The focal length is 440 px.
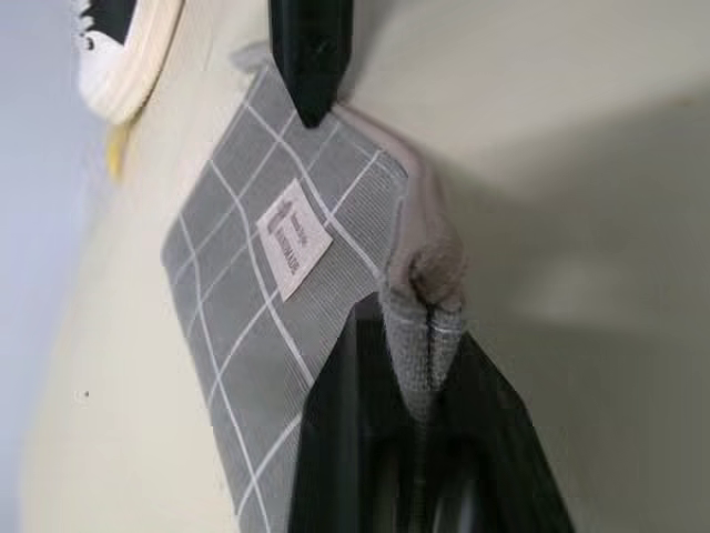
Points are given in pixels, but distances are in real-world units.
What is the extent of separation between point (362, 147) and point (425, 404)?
3.90 inches

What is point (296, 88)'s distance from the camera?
0.16 meters

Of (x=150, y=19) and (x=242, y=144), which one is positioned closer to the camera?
(x=242, y=144)

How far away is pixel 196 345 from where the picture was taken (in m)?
0.19

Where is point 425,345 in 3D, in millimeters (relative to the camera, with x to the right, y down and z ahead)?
(10, 11, 63)

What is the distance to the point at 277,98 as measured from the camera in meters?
0.20

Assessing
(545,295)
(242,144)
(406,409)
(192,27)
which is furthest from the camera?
(192,27)

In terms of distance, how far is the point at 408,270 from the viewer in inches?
2.64

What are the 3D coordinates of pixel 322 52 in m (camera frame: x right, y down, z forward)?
(-0.011, -0.076, 0.152)

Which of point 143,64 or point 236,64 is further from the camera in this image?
point 143,64

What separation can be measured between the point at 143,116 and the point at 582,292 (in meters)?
0.48

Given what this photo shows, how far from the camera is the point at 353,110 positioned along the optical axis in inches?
6.05

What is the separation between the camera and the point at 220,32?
29.8cm

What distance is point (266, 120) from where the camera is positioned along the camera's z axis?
0.657 ft

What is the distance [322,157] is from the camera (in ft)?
0.52

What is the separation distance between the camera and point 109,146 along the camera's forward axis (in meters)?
0.51

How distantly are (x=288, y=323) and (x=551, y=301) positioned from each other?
3.25 inches

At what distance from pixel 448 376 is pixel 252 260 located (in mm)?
126

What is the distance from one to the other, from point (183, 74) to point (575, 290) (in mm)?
363

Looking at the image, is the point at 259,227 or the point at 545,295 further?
the point at 259,227

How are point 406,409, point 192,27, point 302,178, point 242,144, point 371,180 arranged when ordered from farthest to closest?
point 192,27
point 242,144
point 302,178
point 371,180
point 406,409

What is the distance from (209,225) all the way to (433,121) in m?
0.14

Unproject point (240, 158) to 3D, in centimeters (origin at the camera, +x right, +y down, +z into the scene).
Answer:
(-5.6, -5.4, 21.2)
